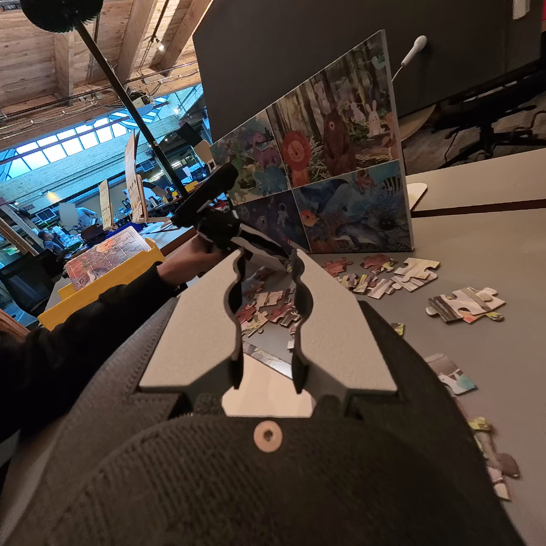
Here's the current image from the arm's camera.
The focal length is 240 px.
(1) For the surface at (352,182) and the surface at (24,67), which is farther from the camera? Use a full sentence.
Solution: Depth comparison of the surface at (352,182) and the surface at (24,67): the farther is the surface at (24,67).
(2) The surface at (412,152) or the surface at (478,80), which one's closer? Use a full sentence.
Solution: Comparing the surface at (478,80) with the surface at (412,152), the nearer to the camera is the surface at (478,80).
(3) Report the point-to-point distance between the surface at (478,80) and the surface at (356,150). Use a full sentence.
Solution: Taking depth into account, the surface at (478,80) and the surface at (356,150) are 11.0cm apart.
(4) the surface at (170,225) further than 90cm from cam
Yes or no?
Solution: yes
